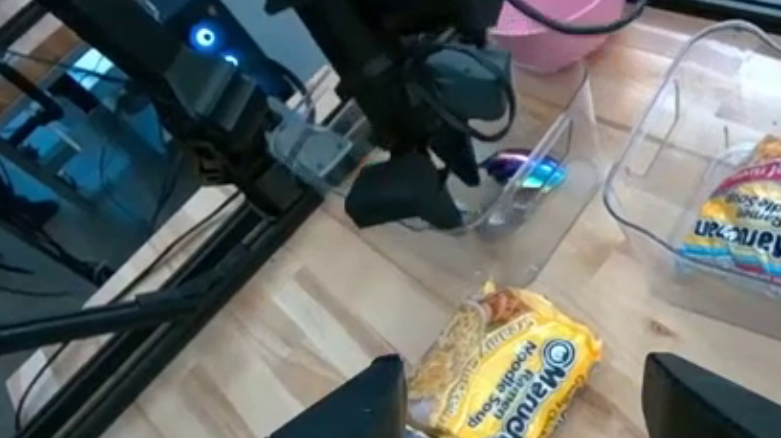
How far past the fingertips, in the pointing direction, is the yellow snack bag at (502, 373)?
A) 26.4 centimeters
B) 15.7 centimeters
A
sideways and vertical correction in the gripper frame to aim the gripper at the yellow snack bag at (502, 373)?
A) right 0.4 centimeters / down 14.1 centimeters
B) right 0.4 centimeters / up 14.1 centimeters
A
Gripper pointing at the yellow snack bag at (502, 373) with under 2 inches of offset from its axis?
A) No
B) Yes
A
